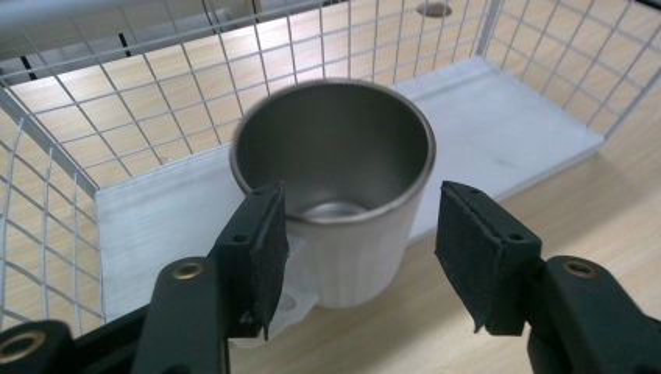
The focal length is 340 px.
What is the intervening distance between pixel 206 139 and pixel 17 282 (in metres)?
0.169

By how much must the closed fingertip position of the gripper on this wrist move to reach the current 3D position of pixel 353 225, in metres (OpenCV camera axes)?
(-0.002, 0.006, 0.003)

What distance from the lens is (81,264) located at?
23.6cm

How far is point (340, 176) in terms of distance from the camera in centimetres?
21.1

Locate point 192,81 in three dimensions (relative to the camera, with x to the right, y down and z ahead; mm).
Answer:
(-154, -118, 375)

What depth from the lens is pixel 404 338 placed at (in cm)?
20.4

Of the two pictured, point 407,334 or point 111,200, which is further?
point 111,200

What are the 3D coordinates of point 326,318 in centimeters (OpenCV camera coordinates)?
(-0.3, 8.3, 21.2)

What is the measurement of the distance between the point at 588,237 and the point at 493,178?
77 mm

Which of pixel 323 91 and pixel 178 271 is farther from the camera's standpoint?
pixel 323 91

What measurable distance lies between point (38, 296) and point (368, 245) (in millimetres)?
232

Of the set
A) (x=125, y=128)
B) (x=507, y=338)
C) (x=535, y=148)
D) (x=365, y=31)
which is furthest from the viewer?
(x=365, y=31)

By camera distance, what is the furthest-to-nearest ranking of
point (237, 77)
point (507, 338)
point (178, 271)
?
point (237, 77) > point (507, 338) > point (178, 271)

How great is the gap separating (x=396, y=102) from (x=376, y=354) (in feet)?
0.475

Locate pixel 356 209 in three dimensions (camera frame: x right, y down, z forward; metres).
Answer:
(0.017, 0.015, 0.224)

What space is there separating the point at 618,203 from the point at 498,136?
102 millimetres

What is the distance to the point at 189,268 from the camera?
0.222ft

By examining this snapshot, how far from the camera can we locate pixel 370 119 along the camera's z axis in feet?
0.583

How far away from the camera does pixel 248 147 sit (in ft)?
0.520

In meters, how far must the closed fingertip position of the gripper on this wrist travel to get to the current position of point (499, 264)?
0.050

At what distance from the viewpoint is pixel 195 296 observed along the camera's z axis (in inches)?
2.37

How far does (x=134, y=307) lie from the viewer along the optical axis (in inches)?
8.01

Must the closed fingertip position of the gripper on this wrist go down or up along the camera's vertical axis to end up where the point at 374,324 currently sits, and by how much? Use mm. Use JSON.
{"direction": "down", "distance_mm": 78}

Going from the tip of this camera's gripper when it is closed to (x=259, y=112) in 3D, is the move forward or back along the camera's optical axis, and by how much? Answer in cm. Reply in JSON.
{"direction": "forward", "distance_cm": 4.7}

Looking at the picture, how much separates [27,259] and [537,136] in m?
0.405

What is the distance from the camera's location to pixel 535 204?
0.262 metres

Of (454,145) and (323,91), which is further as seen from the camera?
(454,145)
